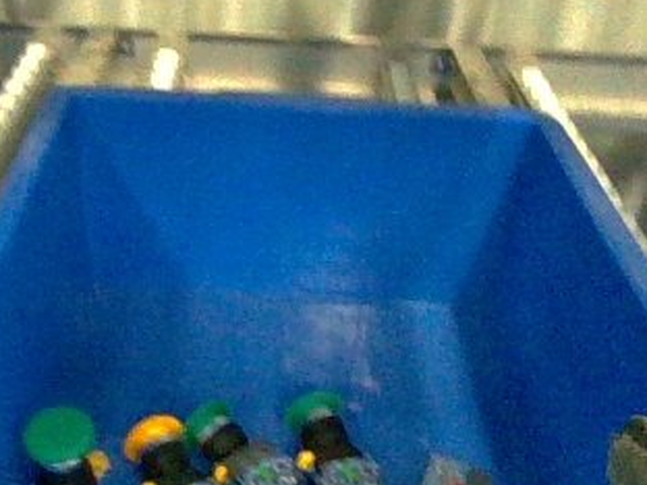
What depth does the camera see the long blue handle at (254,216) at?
Not in this picture.
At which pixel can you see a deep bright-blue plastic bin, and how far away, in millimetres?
(17,266), 444 mm
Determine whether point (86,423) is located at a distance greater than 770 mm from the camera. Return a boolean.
False
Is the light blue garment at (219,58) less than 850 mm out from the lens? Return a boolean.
No light blue garment visible.
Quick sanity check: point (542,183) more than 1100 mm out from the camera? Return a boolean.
False
